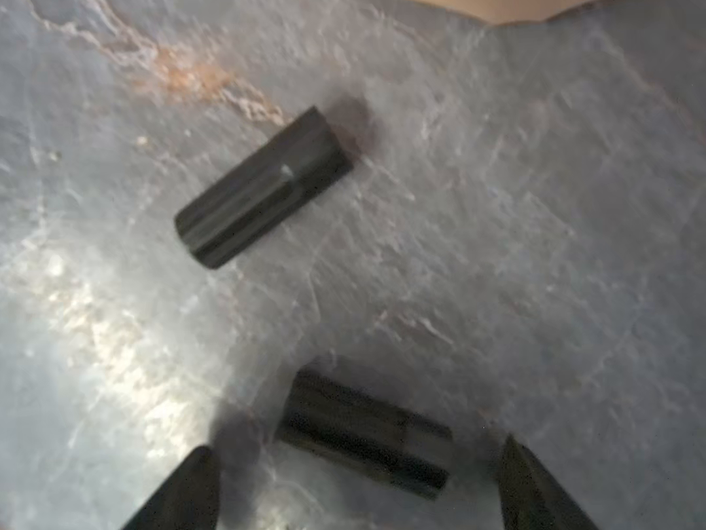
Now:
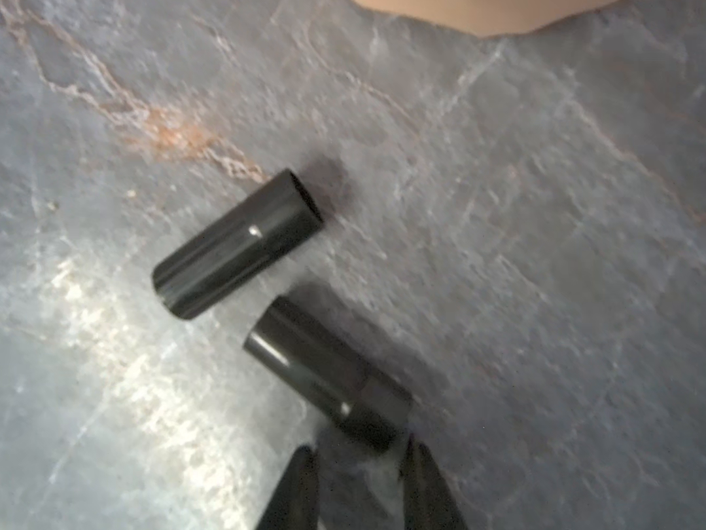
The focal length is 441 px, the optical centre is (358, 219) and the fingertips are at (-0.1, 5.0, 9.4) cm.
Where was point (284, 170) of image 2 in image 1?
[309, 109]
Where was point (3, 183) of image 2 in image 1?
out of view
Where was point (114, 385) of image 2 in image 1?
[134, 344]
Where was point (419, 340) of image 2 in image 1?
[449, 281]
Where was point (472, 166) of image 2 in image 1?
[500, 102]
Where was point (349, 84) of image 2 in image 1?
[373, 17]
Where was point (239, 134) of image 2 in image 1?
[256, 74]
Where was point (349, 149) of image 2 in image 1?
[373, 87]
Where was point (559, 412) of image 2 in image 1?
[587, 346]
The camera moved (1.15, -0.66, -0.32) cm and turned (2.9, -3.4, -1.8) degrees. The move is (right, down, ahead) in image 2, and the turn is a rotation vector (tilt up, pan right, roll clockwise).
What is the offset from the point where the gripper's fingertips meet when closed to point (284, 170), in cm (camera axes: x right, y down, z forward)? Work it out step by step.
In image 1: (309, 109)
Lens distortion: small
With the camera's turn undone = (309, 109) rotated by (-2.9, 3.4, 1.8) degrees = (339, 132)
Parallax in x = 339 − 284 = 55 px
Pixels from centre = 339 − 358 = -19 px
Depth = (focal length × move right − pixels from centre × move ahead) / parallax = (441 × 1.15 − (-19) × (-0.32)) / 55 = (507.15 − 6.08) / 55 = 501.07 / 55 = 9.1 cm
Right of the camera = (x − centre x) × depth / focal length = (284 − 358) × 9.1 / 441 = -1.5 cm
Down from the camera = (y − centre y) × depth / focal length = (170 − 219) × 9.1 / 441 = -1.0 cm
Offset = (right, down, depth) − fingertips = (-1.5, -1.0, 9.1) − (-0.1, 5.0, 9.4) = (-1.4, -6.0, -0.3) cm
Would closing now pinch that exact spot? no
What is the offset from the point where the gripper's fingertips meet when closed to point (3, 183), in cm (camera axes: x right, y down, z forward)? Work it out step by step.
In image 1: out of view, so can't triangulate
Depth by eye ≈ 10.0 cm
Right of the camera = (x − centre x) × depth / focal length = (3 − 358) × 10.0 / 441 = -8.0 cm
Down from the camera = (y − centre y) × depth / focal length = (183 − 219) × 10.0 / 441 = -0.8 cm
Offset = (right, down, depth) − fingertips = (-8.0, -0.8, 10.0) − (-0.1, 5.0, 9.4) = (-7.9, -5.8, 0.6) cm
Would closing now pinch that exact spot? no
